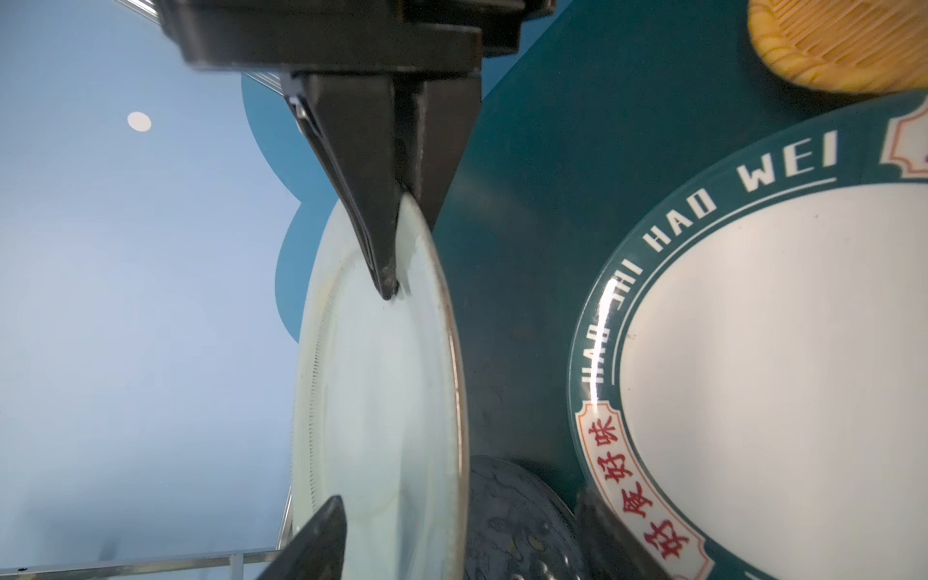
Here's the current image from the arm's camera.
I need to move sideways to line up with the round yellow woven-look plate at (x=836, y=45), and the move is 17cm to the right.
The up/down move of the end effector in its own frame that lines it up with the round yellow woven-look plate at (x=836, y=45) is 13cm up.
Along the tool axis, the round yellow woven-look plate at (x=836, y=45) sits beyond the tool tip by 12cm.
